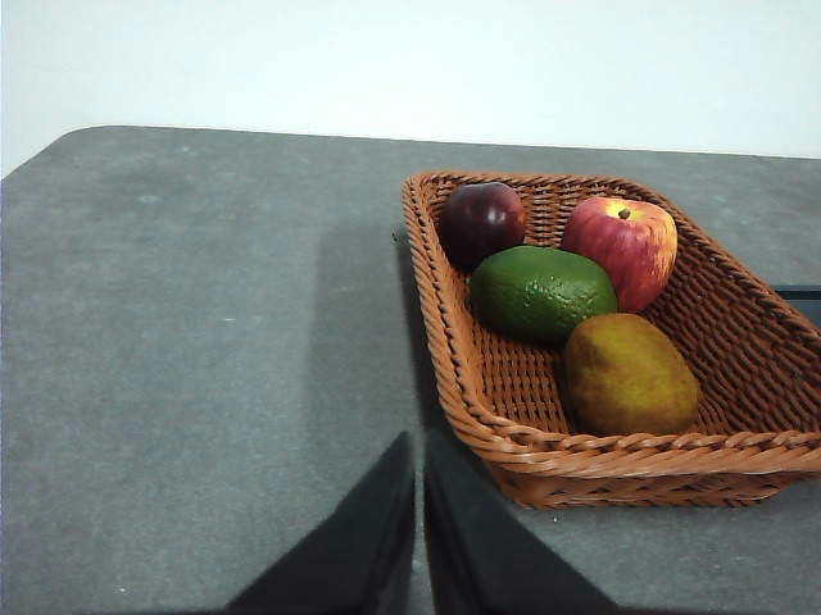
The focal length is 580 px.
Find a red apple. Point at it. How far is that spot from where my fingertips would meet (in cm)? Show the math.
Where the fingertips would meet: pixel (424, 448), depth ≈ 12.3 cm
Red apple: pixel (629, 236), depth ≈ 34.8 cm
Ahead = object depth - fingertip depth = 34.8 - 12.3 = 22.5 cm
Right of the fingertips ≈ 12.4 cm
Down from the fingertips ≈ -7.3 cm
Distance = sqrt(ahead^2 + right^2 + down^2) = sqrt(22.5^2 + 12.4^2 + (-7.3)^2) = 26.7 cm
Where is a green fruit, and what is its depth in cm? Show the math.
Location: (531, 294)
Opposite edges: (470, 285), (616, 305)
Apparent size = sqrt((616 - 470)^2 + (305 - 285)^2) = 147 px
Actual size ≈ 8.5 cm
Depth = focal length * actual size / apparent size = 580 * 8.5 / 147 = 33.5 cm
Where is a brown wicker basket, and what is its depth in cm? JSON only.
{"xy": [751, 351], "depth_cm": 30.9}
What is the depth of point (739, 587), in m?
0.23
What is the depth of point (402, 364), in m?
0.34
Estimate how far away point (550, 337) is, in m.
0.34
